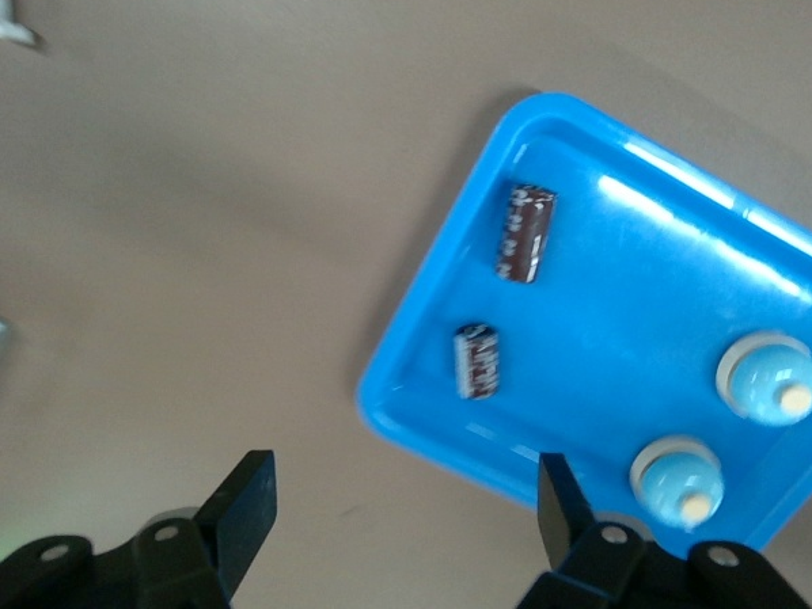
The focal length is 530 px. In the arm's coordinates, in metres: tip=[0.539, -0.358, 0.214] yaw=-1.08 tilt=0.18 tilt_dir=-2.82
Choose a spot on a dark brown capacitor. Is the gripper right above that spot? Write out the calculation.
Dark brown capacitor: at (532, 202)
Spot straight below the gripper: (431, 305)
Gap right in the image ≈ 0.064 m
Gap up in the image ≈ 0.068 m
Image right, in the arm's axes = (cos(yaw), sin(yaw)) = (cos(-1.08), sin(-1.08)) = (0.471, -0.882)
Image up, in the arm's axes = (-sin(yaw), cos(yaw)) = (0.882, 0.471)
Move = gap right × image right + gap up × image up = 0.064 × (0.471, -0.882) + 0.068 × (0.882, 0.471) = (0.090, -0.024) m
Goal = tip + move = (0.539, -0.358) + (0.090, -0.024) = (0.629, -0.382) m
Length of the move = √(0.090² + (-0.024)²) = 0.093 m
Lined up (within 0.02 m)? 0.093 ≥ 0.02, so no
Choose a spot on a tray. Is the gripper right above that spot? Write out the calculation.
Tray: at (666, 266)
Spot straight below the gripper: (431, 305)
Gap right in the image ≈ 0.162 m
Gap up in the image ≈ 0.019 m
Image right, in the arm's axes = (cos(yaw), sin(yaw)) = (cos(-1.08), sin(-1.08)) = (0.471, -0.882)
Image up, in the arm's axes = (-sin(yaw), cos(yaw)) = (0.882, 0.471)
Move = gap right × image right + gap up × image up = 0.162 × (0.471, -0.882) + 0.019 × (0.882, 0.471) = (0.093, -0.134) m
Goal = tip + move = (0.539, -0.358) + (0.093, -0.134) = (0.632, -0.492) m
Length of the move = √(0.093² + (-0.134)²) = 0.163 m
Lined up (within 0.02 m)? 0.163 ≥ 0.02, so no
